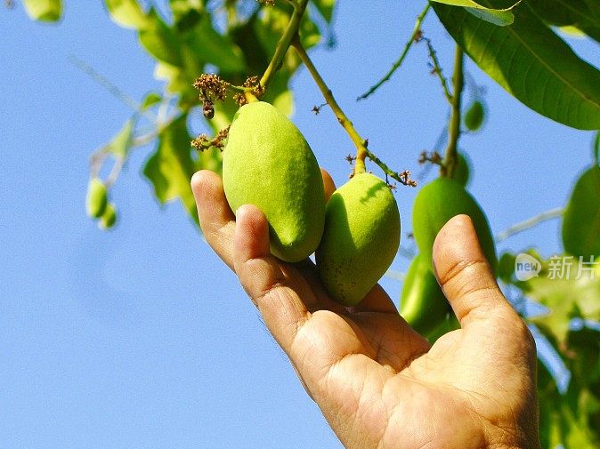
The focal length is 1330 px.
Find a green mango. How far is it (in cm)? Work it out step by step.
Pixel: (276, 178)
Edge pixels: (244, 105), (308, 256)
Size in pixels = √((308 - 244)² + (256 - 105)²) = 164 px
True size ≈ 8.0 cm
Distance = focal length · true size / size in pixels = 1330 · 8.0 / 164 = 64.9 cm
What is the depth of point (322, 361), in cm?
67.7
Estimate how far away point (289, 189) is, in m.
0.640
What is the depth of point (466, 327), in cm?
72.1
